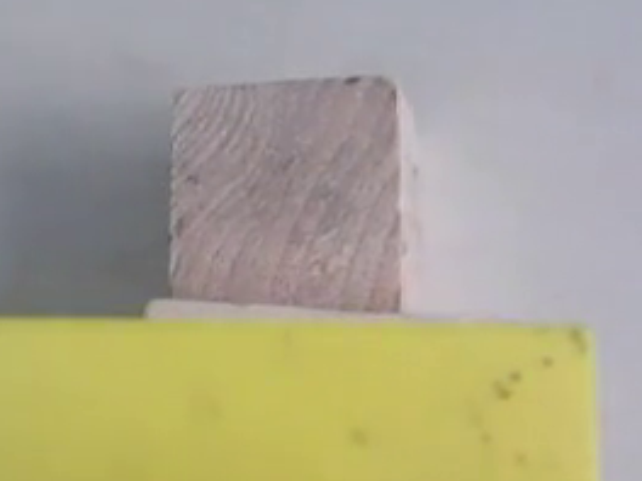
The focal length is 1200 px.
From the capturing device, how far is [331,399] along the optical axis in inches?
4.50

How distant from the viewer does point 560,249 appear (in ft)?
0.954

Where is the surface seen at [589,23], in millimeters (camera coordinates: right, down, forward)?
(65, -53, 299)

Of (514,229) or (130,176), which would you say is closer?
(514,229)

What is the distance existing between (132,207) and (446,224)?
0.269ft

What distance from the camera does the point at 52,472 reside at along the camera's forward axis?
112 mm

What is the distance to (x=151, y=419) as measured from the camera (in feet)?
0.372

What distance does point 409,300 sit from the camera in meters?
0.265

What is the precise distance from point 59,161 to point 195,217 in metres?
0.076

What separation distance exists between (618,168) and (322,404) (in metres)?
0.194

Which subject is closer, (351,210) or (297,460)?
(297,460)

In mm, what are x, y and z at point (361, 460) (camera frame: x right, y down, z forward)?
(4, 21, 113)

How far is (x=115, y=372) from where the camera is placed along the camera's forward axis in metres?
0.114

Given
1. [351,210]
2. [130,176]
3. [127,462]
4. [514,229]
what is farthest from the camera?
[130,176]

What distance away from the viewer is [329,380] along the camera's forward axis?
0.114 meters

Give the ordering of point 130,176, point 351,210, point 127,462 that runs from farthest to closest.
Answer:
point 130,176, point 351,210, point 127,462

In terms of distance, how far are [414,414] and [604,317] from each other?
18.2 cm

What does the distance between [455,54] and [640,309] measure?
77 millimetres

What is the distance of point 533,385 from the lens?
0.374ft

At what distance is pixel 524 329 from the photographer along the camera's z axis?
0.378 feet

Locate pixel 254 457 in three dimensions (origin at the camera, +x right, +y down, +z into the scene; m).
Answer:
(-0.006, 0.021, 0.113)

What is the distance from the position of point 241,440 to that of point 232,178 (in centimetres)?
14.8

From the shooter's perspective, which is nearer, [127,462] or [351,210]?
[127,462]
